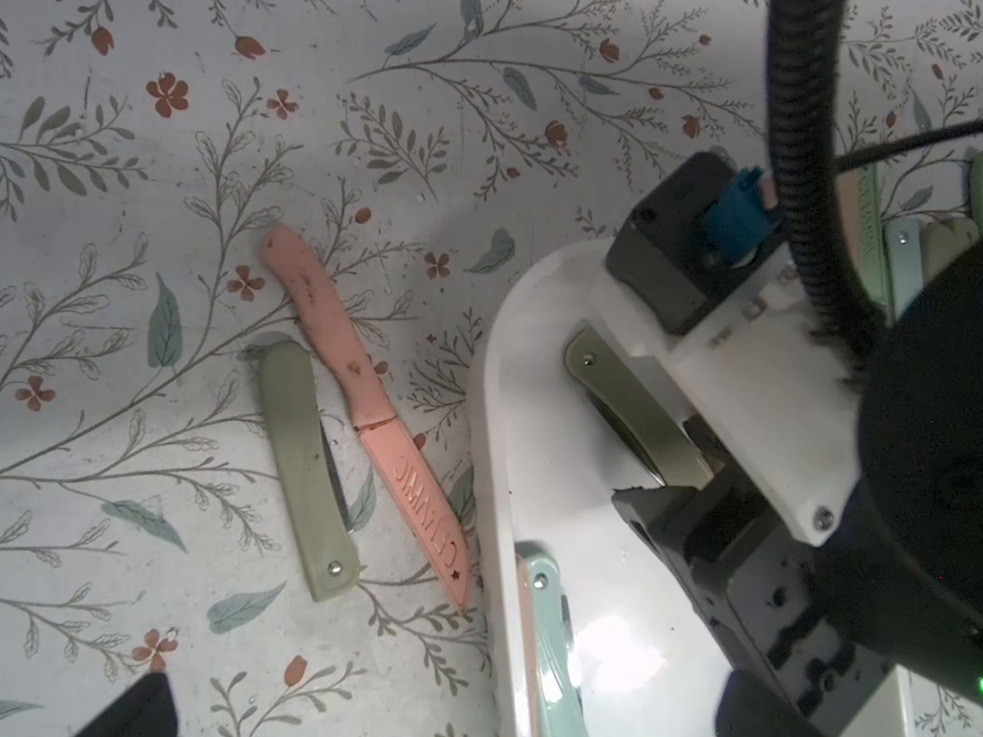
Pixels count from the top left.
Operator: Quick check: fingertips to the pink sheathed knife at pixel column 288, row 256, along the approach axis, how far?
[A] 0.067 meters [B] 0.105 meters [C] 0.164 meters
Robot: [C]
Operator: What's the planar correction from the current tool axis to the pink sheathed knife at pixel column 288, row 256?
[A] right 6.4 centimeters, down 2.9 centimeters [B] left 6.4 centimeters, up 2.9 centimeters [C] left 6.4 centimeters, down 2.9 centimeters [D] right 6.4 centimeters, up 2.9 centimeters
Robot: [B]
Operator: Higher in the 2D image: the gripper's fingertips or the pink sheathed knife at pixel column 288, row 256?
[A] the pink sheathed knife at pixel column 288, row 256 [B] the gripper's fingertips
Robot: [A]
